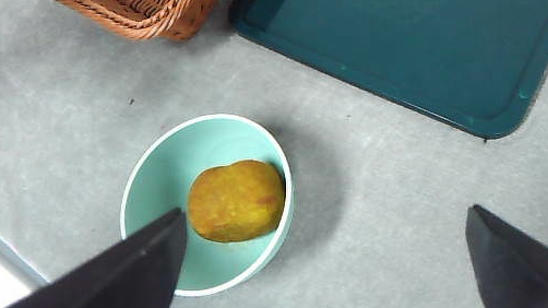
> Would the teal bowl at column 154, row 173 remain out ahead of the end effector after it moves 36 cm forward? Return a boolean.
false
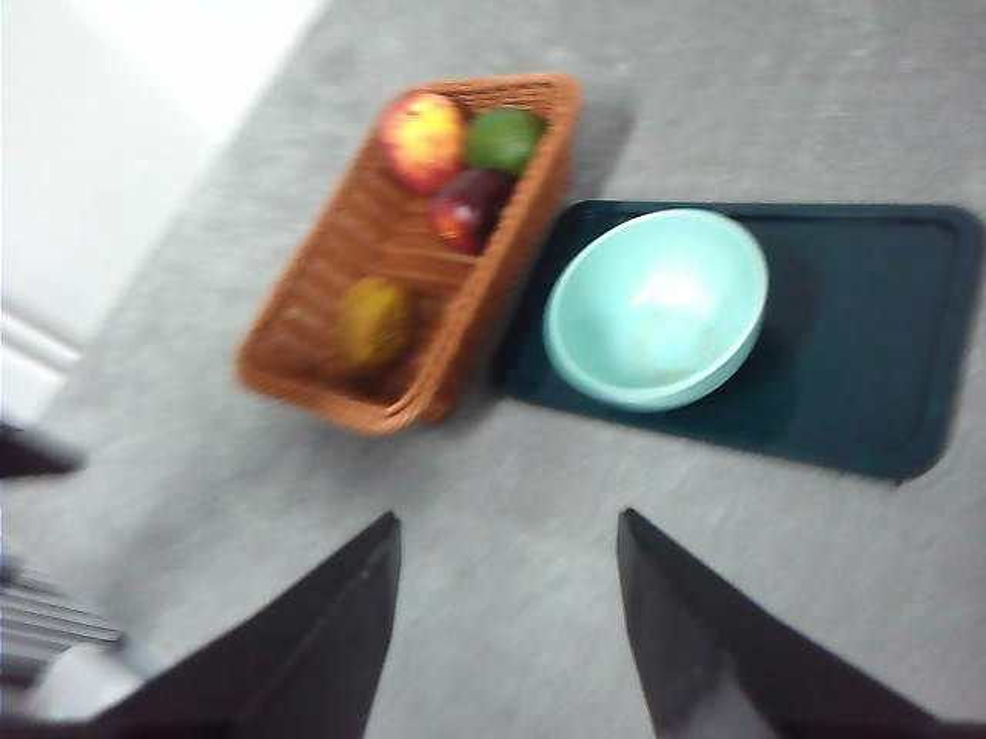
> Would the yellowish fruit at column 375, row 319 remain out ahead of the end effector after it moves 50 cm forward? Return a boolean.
false
